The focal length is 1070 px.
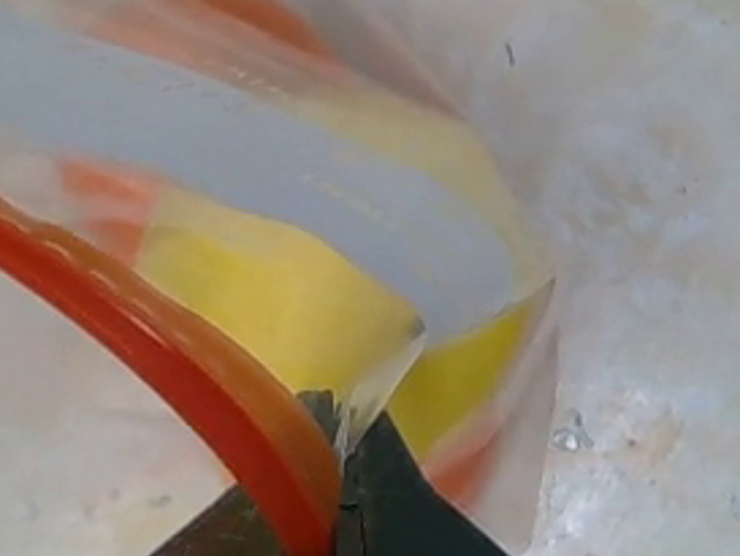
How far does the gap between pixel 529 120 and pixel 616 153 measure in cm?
2.8

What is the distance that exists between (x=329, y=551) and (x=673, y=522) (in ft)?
0.864

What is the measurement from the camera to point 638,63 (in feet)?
1.052

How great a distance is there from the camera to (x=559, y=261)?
325 mm

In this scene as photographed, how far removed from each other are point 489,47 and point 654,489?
0.145 meters

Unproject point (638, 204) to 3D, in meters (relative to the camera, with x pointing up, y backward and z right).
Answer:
(0.022, -0.323, 0.082)

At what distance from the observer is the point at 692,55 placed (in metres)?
0.320

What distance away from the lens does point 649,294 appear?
0.325 meters

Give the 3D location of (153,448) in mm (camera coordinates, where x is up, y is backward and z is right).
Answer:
(-53, -330, -67)

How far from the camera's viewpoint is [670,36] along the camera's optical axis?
0.320m

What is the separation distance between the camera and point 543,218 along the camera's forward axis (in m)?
0.324

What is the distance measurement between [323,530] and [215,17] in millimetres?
248

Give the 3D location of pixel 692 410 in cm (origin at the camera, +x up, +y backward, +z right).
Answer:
(-4.1, -32.7, 9.9)

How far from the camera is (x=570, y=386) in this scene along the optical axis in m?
0.327

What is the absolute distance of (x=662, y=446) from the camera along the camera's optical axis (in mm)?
328

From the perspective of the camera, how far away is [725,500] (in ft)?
1.077
